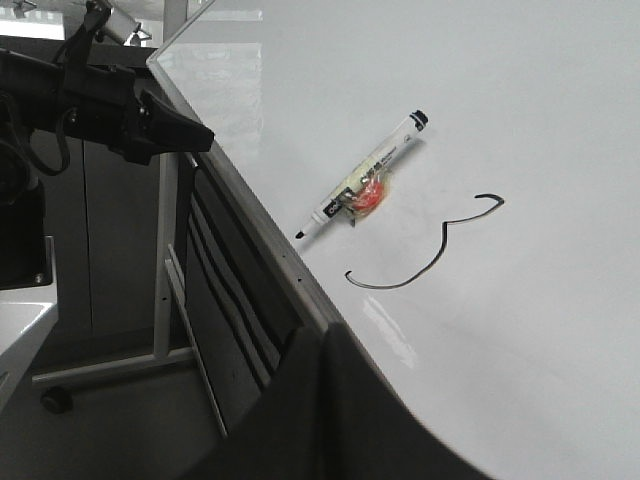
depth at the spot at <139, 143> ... 40.1 centimetres.
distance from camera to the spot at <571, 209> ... 30.3 centimetres.
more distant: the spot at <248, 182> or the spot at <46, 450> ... The spot at <46, 450>.
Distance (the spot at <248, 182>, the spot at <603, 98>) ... 31.8 centimetres.
